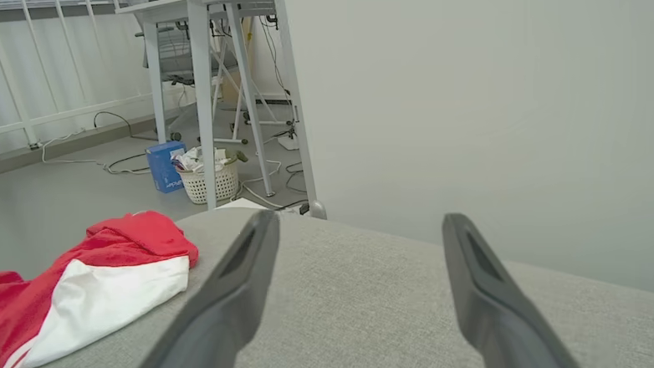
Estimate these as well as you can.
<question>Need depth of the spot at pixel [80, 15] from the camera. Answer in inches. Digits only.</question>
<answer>111.0</answer>
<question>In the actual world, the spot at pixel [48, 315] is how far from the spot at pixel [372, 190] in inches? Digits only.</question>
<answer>21.2</answer>
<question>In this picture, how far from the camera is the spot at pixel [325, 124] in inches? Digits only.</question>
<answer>31.6</answer>
